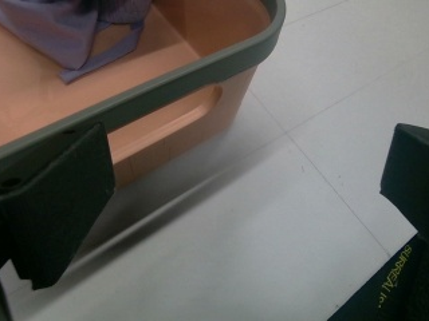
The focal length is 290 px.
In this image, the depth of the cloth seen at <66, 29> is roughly 19 centimeters.
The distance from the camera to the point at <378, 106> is 24 centimeters.
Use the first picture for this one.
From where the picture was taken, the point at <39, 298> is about 15 centimeters away.
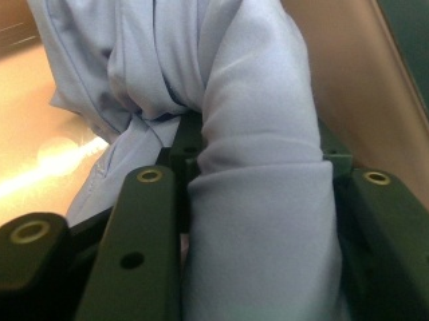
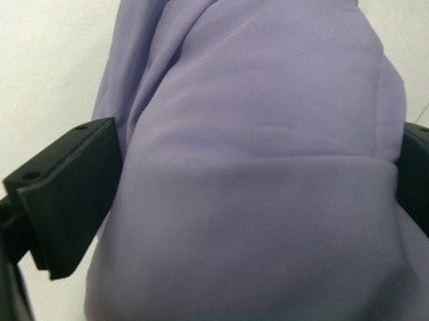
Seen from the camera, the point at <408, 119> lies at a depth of 13 centimeters.
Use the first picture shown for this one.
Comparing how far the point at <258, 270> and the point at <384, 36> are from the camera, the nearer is the point at <258, 270>.
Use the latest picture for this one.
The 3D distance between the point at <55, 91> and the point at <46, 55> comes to 2 centimeters.
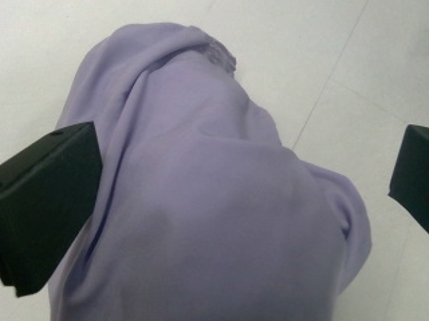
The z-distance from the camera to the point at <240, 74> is 21 centimeters.
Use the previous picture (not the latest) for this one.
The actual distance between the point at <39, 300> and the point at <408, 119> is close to 18 centimeters.
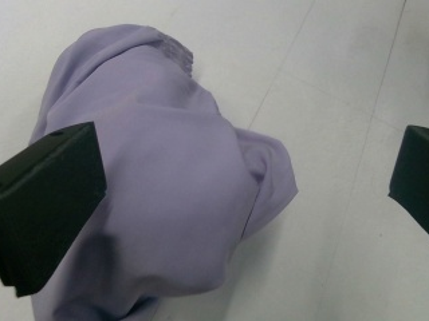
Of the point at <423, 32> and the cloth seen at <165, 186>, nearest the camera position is the cloth seen at <165, 186>.
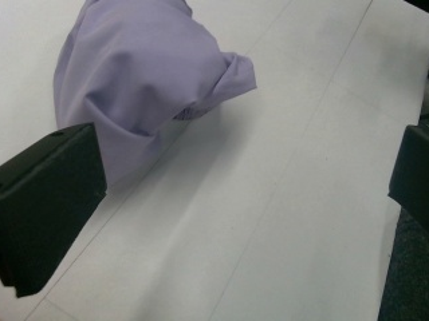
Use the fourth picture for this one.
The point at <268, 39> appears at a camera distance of 23 centimeters.
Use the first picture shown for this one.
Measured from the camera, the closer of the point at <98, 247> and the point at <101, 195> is the point at <101, 195>.
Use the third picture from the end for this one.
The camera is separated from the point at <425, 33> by 25 centimeters.
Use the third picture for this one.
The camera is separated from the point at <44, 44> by 15 centimeters.
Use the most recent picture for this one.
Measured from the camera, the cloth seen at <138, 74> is 16 centimeters away.
